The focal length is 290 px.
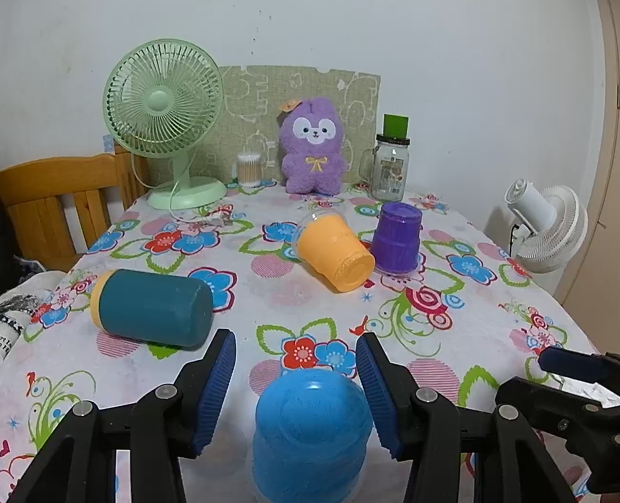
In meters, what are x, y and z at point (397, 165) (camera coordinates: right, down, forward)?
(0.183, -0.179, 0.573)

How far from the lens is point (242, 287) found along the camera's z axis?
0.324m

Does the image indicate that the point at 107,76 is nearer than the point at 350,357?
No

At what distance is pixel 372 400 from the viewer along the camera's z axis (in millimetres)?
93

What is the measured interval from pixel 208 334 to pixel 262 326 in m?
0.052

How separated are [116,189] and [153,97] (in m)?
0.362

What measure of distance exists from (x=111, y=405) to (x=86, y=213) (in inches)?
26.40

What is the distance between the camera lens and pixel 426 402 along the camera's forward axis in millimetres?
72

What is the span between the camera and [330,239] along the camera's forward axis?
31.9 cm

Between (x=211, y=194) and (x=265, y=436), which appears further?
(x=211, y=194)

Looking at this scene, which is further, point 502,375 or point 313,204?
point 313,204

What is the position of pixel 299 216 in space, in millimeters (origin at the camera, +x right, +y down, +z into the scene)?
(-19, -61, 510)

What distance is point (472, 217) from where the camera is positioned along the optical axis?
83.0 cm

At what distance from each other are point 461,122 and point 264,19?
0.571 m

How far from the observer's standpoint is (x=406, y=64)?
594 mm

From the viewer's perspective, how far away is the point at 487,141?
2.338ft

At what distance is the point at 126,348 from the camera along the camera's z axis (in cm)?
22.4
